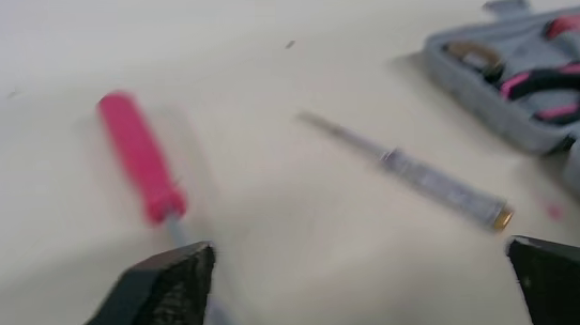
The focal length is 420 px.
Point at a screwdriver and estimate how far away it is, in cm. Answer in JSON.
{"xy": [488, 209], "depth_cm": 20.3}
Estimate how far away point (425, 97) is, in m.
0.26
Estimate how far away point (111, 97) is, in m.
0.22
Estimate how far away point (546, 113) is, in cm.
23.7
